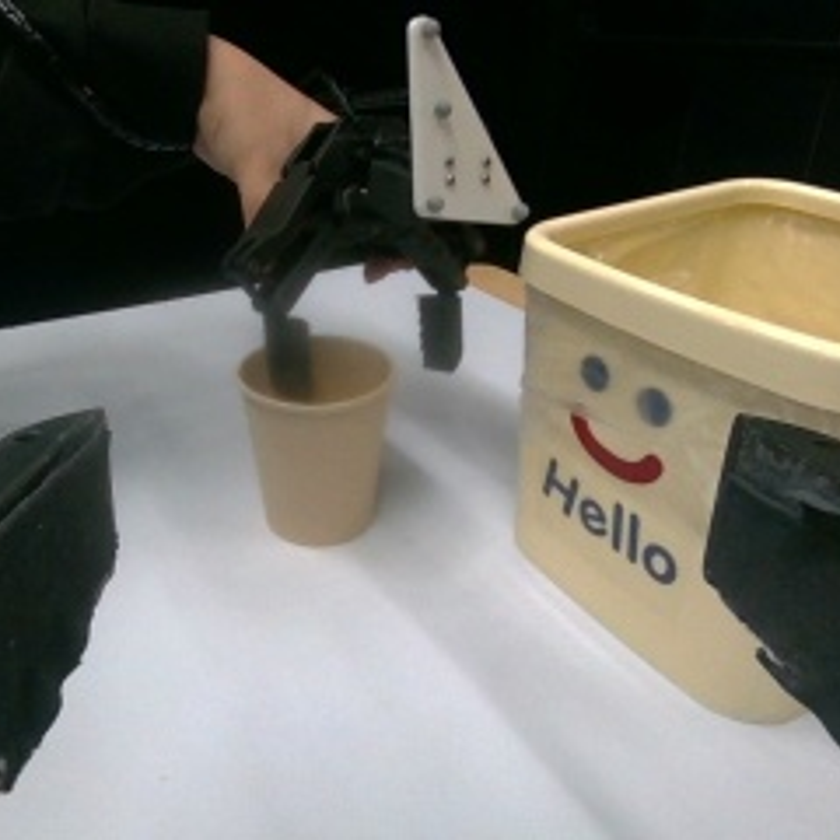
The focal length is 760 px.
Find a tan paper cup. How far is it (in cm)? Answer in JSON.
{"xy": [316, 435], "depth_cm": 32.1}
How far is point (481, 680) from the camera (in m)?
0.29
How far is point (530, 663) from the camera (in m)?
0.30
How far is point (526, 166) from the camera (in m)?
1.09
